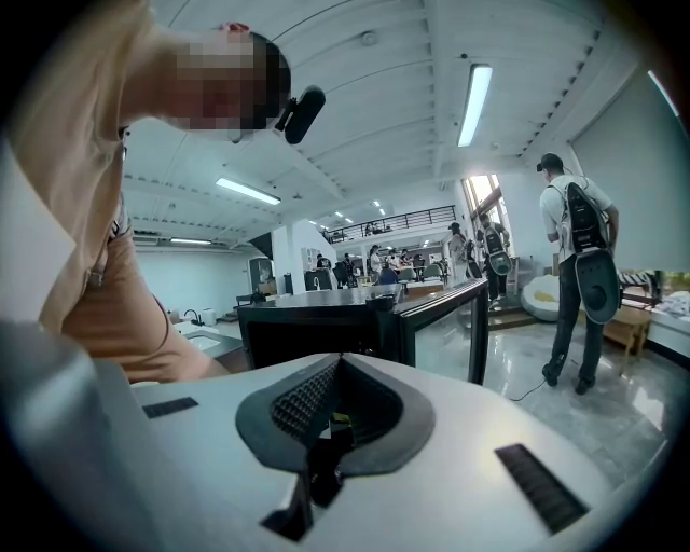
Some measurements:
Operator: What distance is there between point (207, 202) and point (242, 327)?
a. 2.10m
b. 3.60m
c. 1.22m
d. 6.18m
Robot: b
Operator: distance from camera to point (275, 175)?
a. 1.09m
b. 1.60m
c. 3.46m
d. 2.35m
Robot: d
Operator: Please estimate how far point (283, 248) lies from point (275, 175).
a. 3.77m
b. 7.12m
c. 13.45m
d. 2.00m
Robot: d
Operator: What distance is there between point (320, 153) and point (383, 133)?
a. 0.92m
b. 1.48m
c. 0.35m
d. 0.57m
Robot: a
Operator: Point (283, 248) closer than 8m to the lens?
a. Yes
b. No
Robot: a
